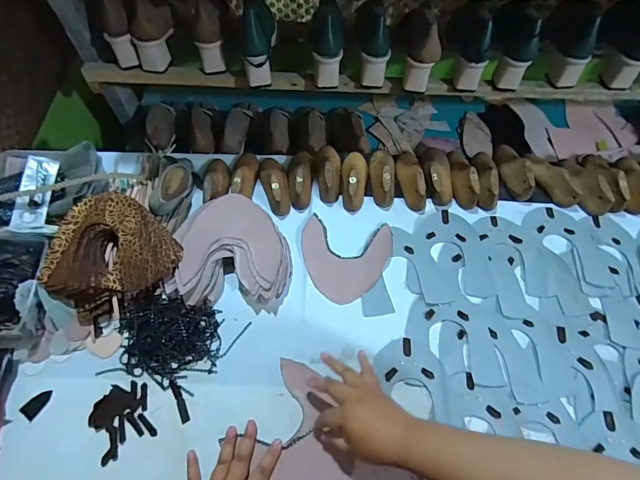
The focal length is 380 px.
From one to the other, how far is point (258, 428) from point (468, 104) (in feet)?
3.32

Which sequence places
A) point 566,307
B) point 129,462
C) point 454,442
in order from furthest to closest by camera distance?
point 566,307
point 129,462
point 454,442

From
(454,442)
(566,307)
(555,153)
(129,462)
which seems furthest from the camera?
(555,153)

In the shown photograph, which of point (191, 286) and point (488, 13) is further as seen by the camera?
point (488, 13)

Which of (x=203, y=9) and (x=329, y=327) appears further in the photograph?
(x=203, y=9)

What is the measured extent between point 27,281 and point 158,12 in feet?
1.73

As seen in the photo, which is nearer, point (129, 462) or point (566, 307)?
point (129, 462)

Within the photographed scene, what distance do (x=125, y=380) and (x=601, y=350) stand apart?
29.33 inches

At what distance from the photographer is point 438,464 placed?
401mm

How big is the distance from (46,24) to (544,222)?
117.4cm

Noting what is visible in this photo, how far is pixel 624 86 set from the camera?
75.7 cm

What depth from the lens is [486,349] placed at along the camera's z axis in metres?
0.60

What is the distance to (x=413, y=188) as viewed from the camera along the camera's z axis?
2.357ft

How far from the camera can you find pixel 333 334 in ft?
2.02

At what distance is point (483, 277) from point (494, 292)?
31 mm

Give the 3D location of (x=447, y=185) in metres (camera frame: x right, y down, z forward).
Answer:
(0.248, -0.105, 0.735)

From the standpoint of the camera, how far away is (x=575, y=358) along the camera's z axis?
1.948 ft

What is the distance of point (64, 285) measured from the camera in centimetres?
57.8

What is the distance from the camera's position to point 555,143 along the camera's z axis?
1.01 meters

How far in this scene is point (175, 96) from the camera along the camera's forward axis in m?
1.08

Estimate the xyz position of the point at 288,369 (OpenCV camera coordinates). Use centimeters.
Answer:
(-4.9, 20.1, 58.6)

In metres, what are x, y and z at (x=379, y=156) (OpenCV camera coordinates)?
(0.121, -0.170, 0.771)

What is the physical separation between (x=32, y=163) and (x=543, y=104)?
125.8cm
